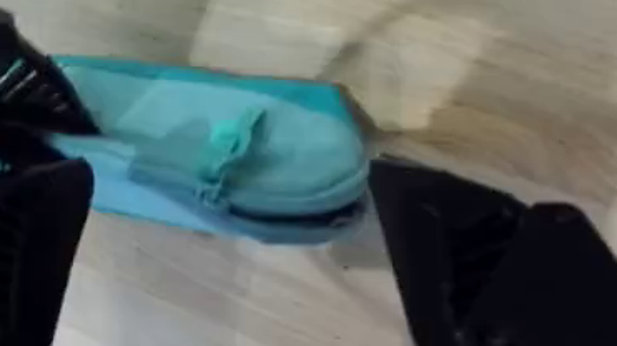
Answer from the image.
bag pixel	(x=228, y=157)
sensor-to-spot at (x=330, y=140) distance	0.274 meters
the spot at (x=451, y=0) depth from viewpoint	0.302 meters
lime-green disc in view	nope
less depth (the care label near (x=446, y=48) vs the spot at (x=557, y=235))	not in the image
